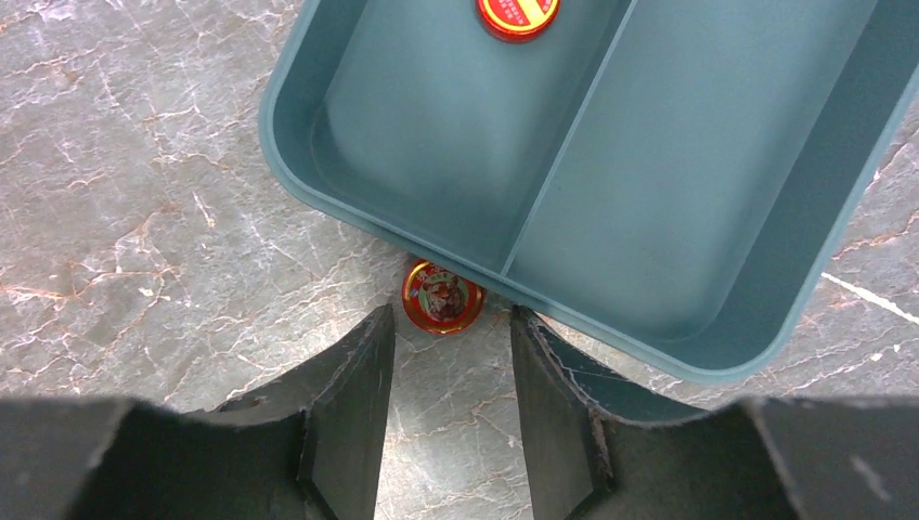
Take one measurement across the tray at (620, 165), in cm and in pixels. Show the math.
Real size ≈ 15.3 cm
Edges: (290, 191), (862, 191)
Size in pixels = 862 − 290 = 572 px
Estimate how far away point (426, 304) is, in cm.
14.7
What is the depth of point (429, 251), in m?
0.13
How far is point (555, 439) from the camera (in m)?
0.08
